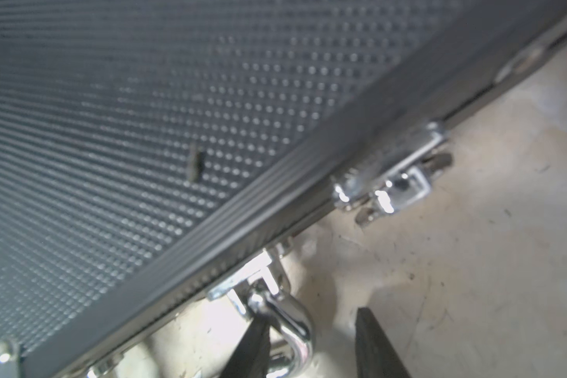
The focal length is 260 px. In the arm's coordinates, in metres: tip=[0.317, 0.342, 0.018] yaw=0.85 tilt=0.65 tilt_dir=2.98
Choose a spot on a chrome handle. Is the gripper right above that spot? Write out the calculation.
Chrome handle: at (294, 322)
Spot straight below the gripper: (323, 302)
Offset right in the image ≈ -0.008 m
Offset up in the image ≈ -0.004 m
Image right, in the arm's axes = (cos(yaw), sin(yaw)) = (cos(0.85), sin(0.85)) = (0.660, 0.751)
Image up, in the arm's axes = (-sin(yaw), cos(yaw)) = (-0.751, 0.660)
Move = offset right × image right + offset up × image up = -0.008 × (0.660, 0.751) + (-0.004) × (-0.751, 0.660) = (-0.002, -0.009) m
New position = tip + move = (0.317, 0.342) + (-0.002, -0.009) = (0.315, 0.333) m
Distance to move = √((-0.002)² + (-0.009)²) = 0.009 m
Lined up (within 0.02 m)? 0.009 < 0.02, so yes
